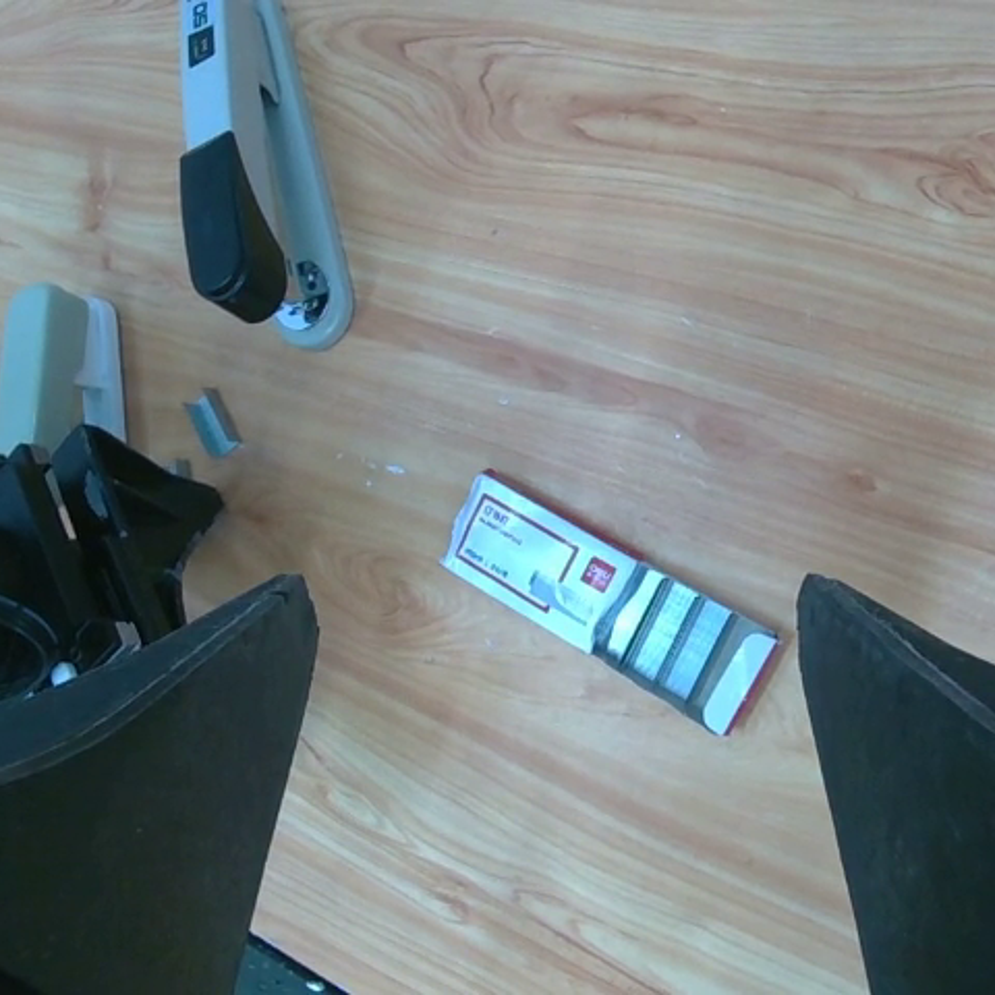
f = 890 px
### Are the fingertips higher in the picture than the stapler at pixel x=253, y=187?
no

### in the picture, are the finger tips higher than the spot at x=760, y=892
yes

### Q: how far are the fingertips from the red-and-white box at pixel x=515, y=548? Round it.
roughly 17 centimeters

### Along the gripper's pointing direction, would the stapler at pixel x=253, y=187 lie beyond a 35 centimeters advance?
no

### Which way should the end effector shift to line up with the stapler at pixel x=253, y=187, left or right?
left

